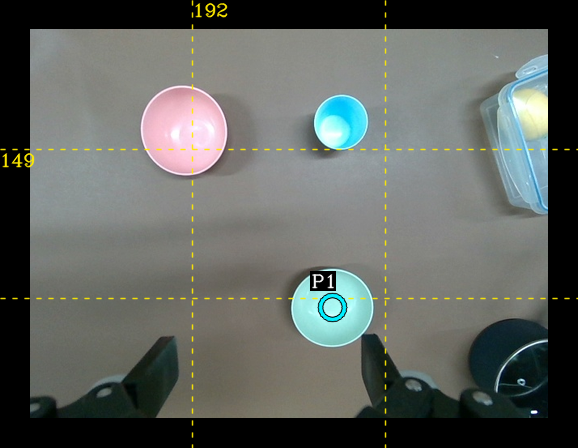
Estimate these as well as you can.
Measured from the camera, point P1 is 0.565 m away.
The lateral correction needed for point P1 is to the right.
